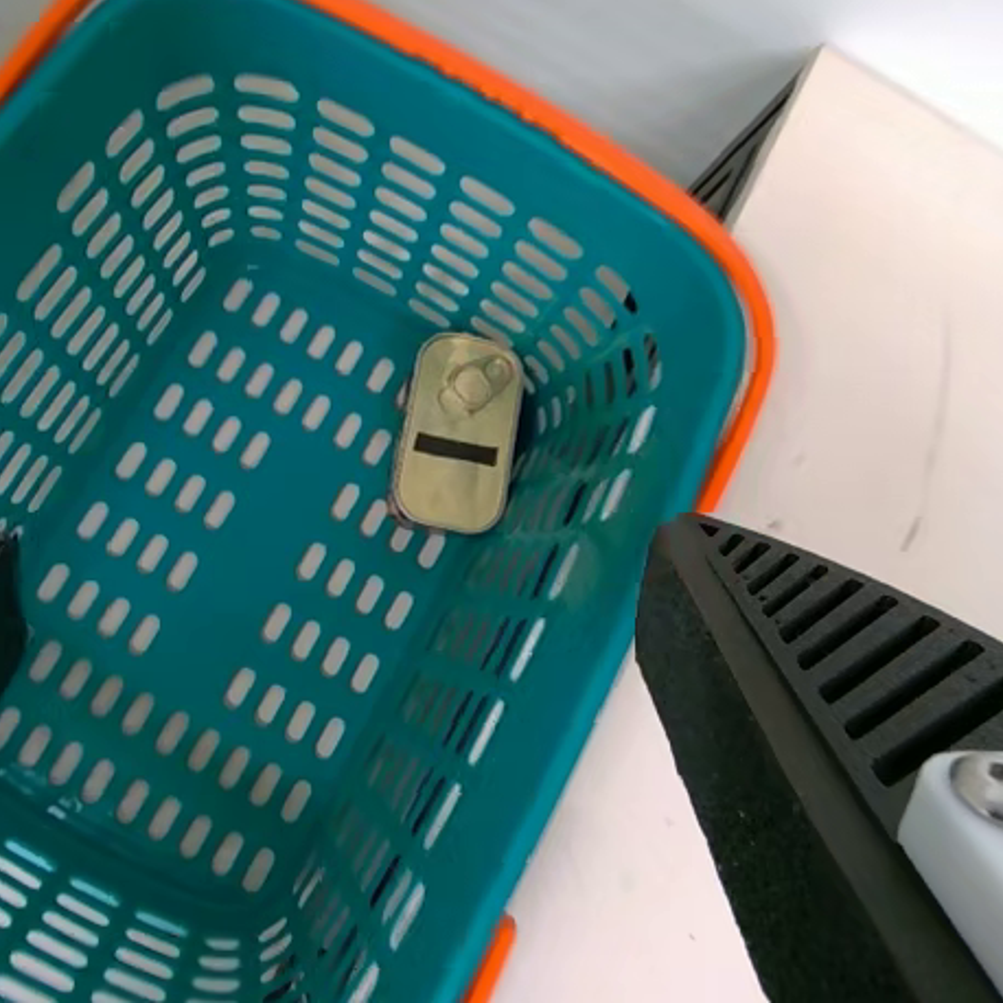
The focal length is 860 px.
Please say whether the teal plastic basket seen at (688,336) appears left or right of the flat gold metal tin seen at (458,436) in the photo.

right

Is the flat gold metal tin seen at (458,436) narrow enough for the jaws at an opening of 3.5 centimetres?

nope

